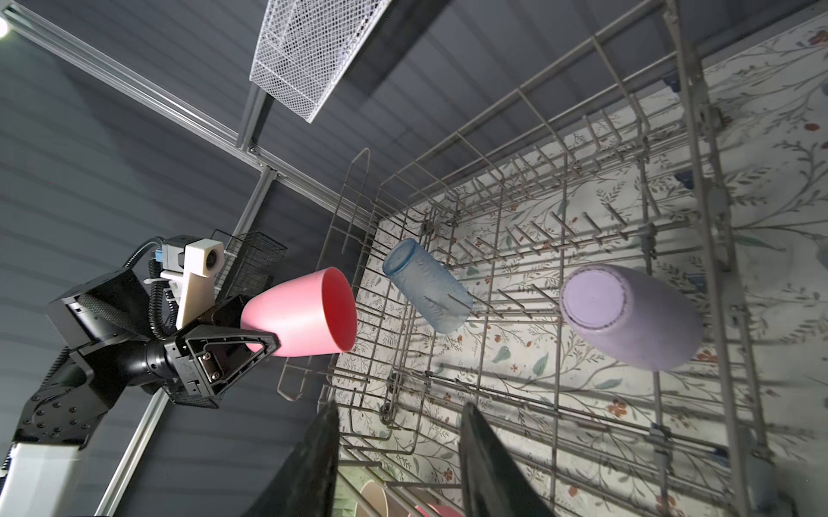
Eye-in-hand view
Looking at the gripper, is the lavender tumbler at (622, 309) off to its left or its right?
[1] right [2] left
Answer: [1] right
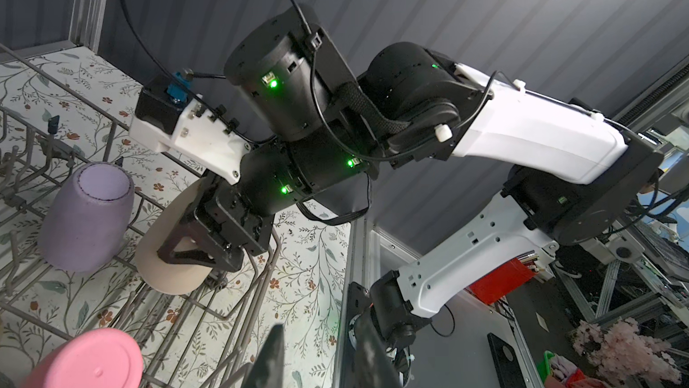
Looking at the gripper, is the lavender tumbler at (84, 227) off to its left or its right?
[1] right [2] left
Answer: [2] left
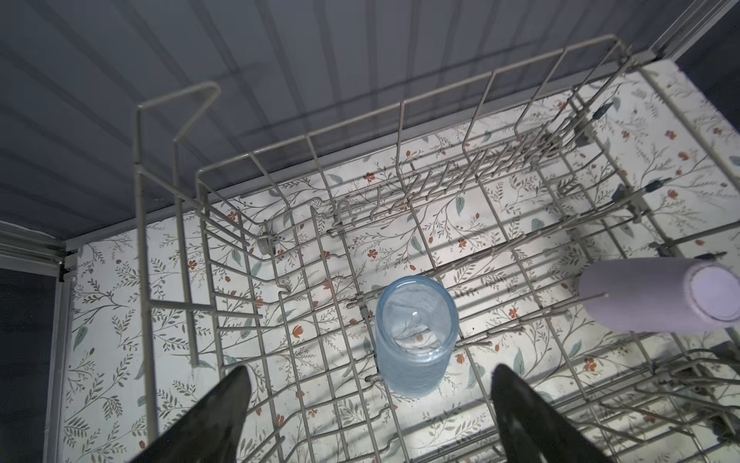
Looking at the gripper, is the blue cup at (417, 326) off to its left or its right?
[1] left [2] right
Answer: [2] right
